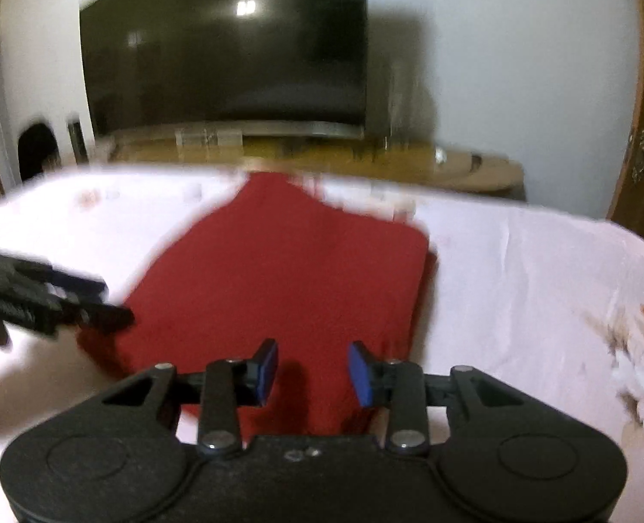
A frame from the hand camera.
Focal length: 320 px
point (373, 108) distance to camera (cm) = 94
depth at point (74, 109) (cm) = 135
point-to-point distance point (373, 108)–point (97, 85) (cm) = 116
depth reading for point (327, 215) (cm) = 32
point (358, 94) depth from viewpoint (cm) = 81
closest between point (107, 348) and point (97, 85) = point (107, 348)
